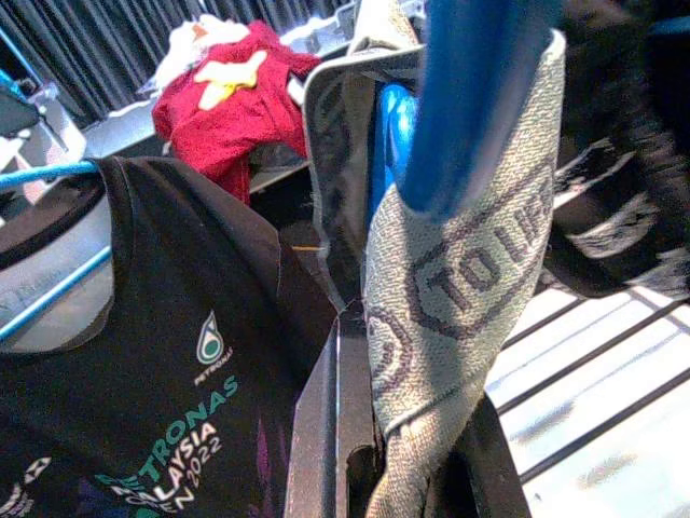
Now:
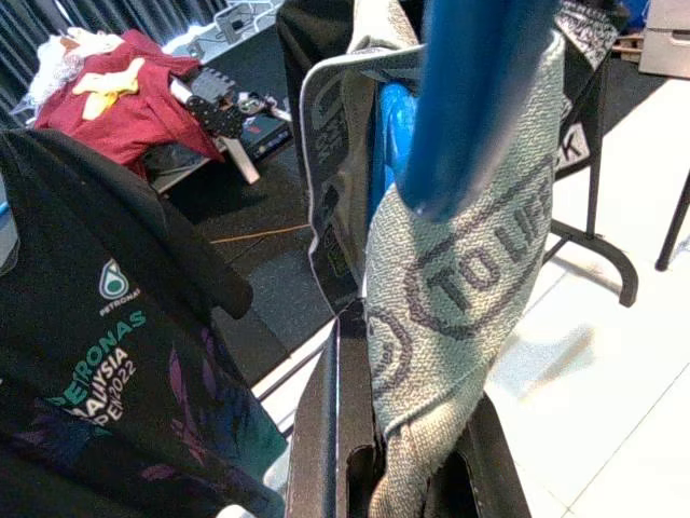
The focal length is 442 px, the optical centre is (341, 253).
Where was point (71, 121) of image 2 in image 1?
[188, 109]
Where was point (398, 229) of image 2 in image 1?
moved
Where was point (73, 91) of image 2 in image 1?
[195, 78]
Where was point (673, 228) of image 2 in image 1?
out of view
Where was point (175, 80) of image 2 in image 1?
[293, 79]
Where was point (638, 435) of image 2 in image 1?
out of view
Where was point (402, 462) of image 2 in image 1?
moved
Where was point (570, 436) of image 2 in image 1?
out of view
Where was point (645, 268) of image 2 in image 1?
out of view
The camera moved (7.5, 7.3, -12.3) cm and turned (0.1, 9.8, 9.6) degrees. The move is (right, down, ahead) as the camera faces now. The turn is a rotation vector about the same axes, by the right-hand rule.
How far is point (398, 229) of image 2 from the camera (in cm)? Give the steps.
In image 1: it moved, so can't triangulate
Depth by eye ~ 6.2 cm
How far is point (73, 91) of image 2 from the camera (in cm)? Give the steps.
In image 1: (195, 78)
Lens distortion: small
With the camera's turn undone = (195, 78) rotated by (-0.1, -9.8, -9.6) degrees = (75, 100)
Parallax in y = 100 - 91 = 9 px, too small to triangulate
Depth by eye ~ 151.4 cm
